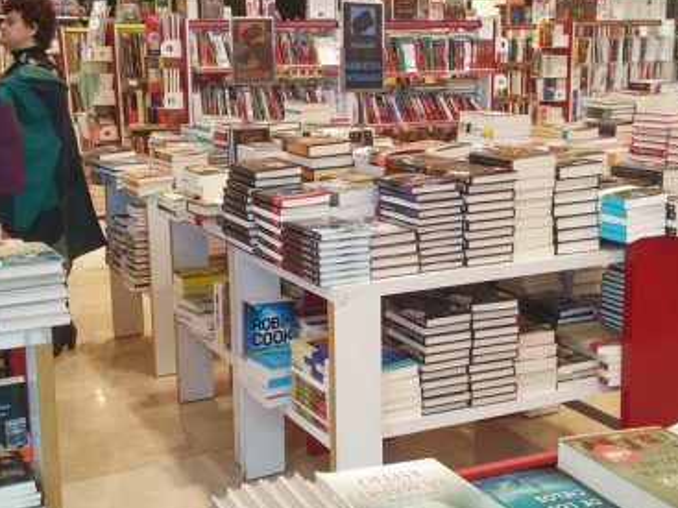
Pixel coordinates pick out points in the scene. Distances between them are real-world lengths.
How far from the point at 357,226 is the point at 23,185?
1.92 metres

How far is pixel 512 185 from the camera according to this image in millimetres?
3068

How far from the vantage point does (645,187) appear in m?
3.38

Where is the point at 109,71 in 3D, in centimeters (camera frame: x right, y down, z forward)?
(-233, -186, 1013)

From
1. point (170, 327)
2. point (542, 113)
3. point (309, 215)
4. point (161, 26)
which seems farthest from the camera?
point (542, 113)

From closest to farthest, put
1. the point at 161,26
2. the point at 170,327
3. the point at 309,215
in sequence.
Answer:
the point at 309,215
the point at 170,327
the point at 161,26

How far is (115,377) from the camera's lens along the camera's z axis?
4.84 metres

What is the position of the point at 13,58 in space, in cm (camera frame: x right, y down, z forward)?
(-166, -100, 510)

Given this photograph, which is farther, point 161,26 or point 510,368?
point 161,26

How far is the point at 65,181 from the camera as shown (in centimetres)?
501

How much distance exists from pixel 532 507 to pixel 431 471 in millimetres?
149

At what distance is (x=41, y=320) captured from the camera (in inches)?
94.8

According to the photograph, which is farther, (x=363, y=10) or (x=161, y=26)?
(x=161, y=26)

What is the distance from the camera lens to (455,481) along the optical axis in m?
1.37

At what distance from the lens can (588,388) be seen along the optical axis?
3368 mm

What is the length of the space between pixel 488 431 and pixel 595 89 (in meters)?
8.83

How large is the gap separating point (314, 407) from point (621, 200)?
118 cm

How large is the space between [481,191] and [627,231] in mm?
527

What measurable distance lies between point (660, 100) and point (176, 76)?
141 inches

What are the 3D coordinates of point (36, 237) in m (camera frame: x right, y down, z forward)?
(-1.52, -0.08, 4.98)

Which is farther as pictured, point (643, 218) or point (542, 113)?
point (542, 113)

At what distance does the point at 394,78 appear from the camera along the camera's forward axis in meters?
9.02

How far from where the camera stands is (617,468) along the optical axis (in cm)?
143
